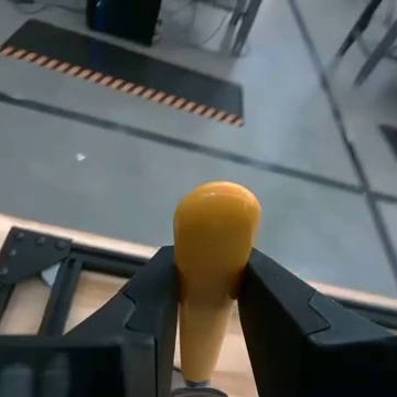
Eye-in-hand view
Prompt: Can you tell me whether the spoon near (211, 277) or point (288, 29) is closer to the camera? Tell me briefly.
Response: Closer: the spoon near (211, 277)

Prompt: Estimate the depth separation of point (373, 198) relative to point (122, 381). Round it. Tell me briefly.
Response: About 7 feet further away.

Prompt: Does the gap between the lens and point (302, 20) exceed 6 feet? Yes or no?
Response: yes

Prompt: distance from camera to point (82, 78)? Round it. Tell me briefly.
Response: Its depth is about 7 feet.

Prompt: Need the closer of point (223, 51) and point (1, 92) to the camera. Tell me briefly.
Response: Point (1, 92) is closest.

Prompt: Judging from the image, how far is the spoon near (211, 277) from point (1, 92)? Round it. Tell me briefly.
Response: Close to 7 feet.

